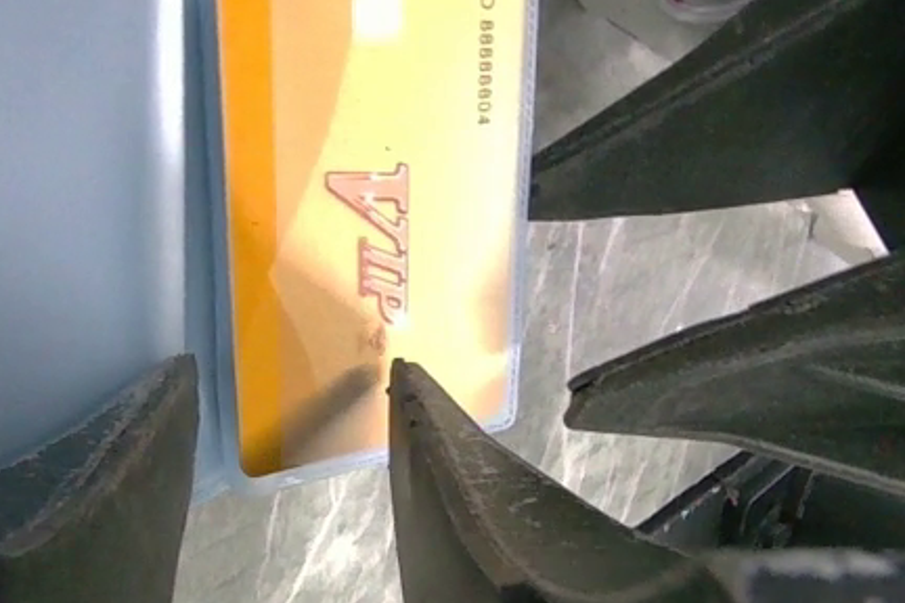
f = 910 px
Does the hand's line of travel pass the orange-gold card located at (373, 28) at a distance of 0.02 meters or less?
No.
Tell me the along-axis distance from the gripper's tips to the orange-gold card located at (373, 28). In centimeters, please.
The orange-gold card located at (373, 28) lies ahead of the gripper tips, along the gripper axis, by 3.8 centimeters.
